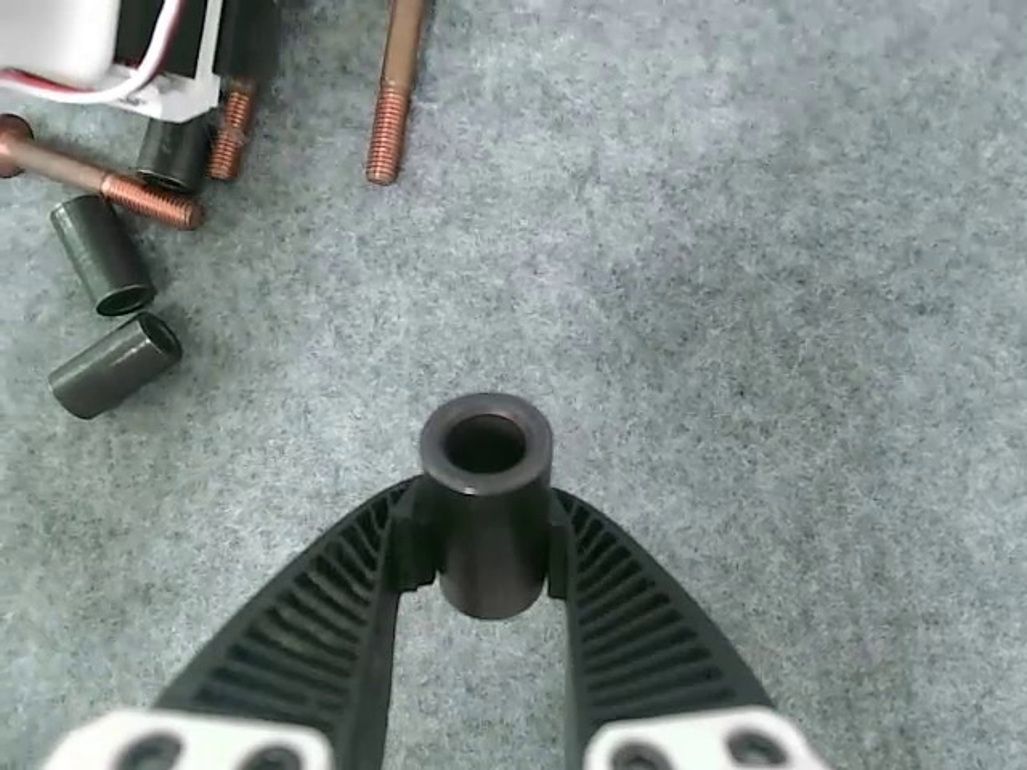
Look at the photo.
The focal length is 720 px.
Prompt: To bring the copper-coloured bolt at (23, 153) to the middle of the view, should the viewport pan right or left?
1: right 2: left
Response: 2

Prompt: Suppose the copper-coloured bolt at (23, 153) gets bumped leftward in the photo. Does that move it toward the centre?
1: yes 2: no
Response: 2

